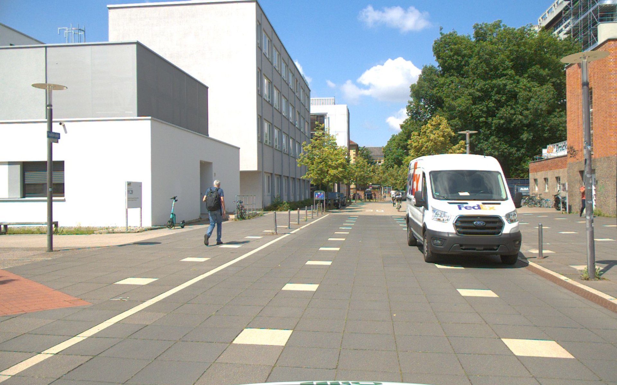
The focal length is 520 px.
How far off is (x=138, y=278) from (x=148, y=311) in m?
2.60

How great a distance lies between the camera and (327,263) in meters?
11.0

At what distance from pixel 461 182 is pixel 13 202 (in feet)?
62.5

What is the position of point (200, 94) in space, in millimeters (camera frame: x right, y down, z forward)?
(-7127, -5741, 32804)

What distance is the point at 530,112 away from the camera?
175ft

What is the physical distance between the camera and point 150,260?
1136 centimetres

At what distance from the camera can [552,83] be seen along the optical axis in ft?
190

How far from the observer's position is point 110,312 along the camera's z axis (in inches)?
252

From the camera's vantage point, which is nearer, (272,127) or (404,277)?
(404,277)

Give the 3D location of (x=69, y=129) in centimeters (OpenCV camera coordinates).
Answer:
(-1034, -243, 2203)

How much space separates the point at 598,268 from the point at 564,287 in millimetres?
2346

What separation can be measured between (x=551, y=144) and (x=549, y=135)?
11.0 metres

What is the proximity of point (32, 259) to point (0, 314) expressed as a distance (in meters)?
5.72

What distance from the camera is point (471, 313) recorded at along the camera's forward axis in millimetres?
6546

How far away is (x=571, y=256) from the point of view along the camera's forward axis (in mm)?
12302

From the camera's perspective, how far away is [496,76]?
193ft

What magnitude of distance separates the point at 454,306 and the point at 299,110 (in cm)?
5897

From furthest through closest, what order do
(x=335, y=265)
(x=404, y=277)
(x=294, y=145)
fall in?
(x=294, y=145)
(x=335, y=265)
(x=404, y=277)

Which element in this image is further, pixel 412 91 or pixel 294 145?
pixel 412 91

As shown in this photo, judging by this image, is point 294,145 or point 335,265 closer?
point 335,265

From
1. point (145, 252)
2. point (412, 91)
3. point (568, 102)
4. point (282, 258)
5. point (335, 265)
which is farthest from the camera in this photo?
point (412, 91)

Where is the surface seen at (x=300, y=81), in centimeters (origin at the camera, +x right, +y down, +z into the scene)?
(-162, -1298, 6570)

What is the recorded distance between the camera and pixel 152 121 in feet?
71.5
